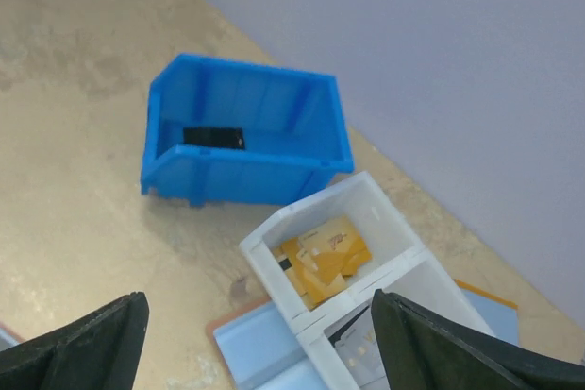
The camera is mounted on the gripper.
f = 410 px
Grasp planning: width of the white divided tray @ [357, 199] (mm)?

121 mm

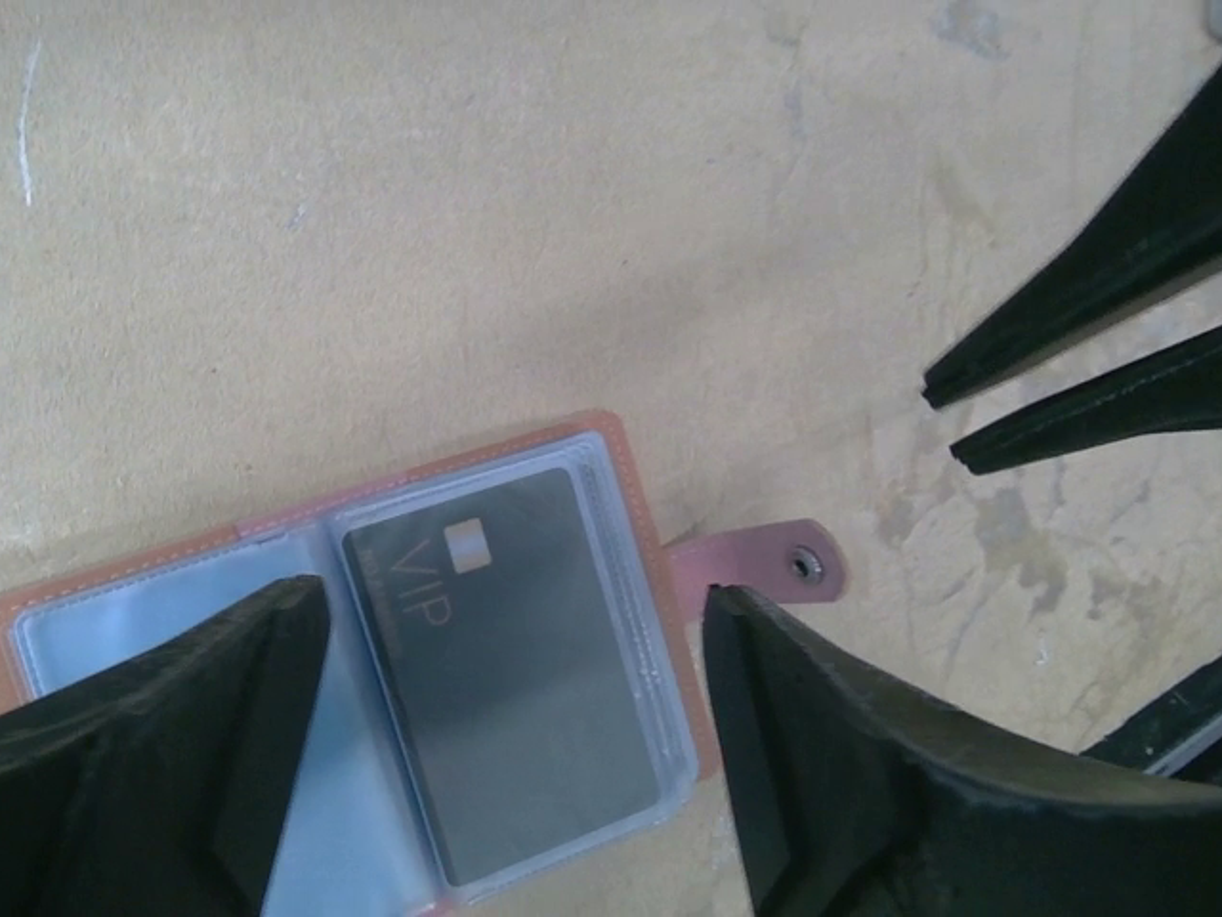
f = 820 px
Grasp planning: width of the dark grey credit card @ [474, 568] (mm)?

53 mm

